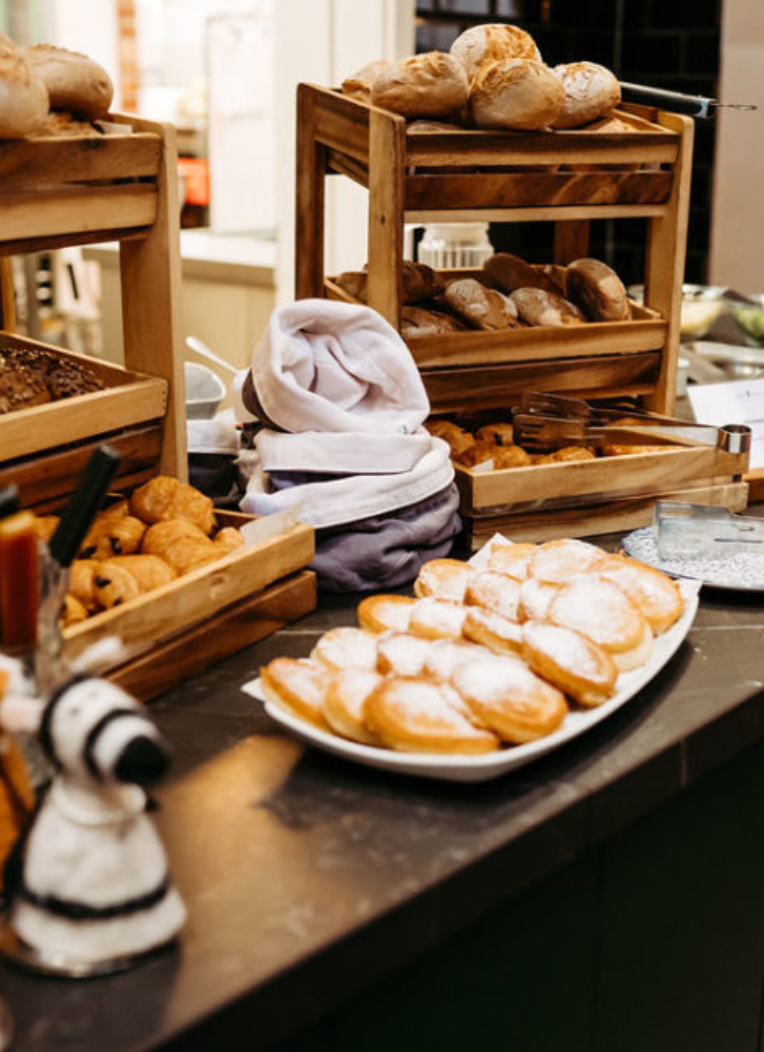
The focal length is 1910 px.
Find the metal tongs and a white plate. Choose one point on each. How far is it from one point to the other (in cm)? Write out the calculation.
Metal tongs: pixel (612, 426), depth ~ 215.9 cm
White plate: pixel (500, 756), depth ~ 154.1 cm
Offset in the image plane ~ 34.2 cm
Depth offset = 215.9 - 154.1 = 61.8 cm
Total distance = sqrt(offset in the image plane**2 + depth offset**2) = sqrt(34.2**2 + 61.8**2) = 70.6 cm
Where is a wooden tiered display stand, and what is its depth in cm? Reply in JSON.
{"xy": [526, 353], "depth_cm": 217.3}
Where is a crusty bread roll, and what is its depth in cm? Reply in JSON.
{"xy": [421, 86], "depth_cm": 204.5}
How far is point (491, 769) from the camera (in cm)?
154.7
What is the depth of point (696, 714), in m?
1.69
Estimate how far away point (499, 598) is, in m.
1.75
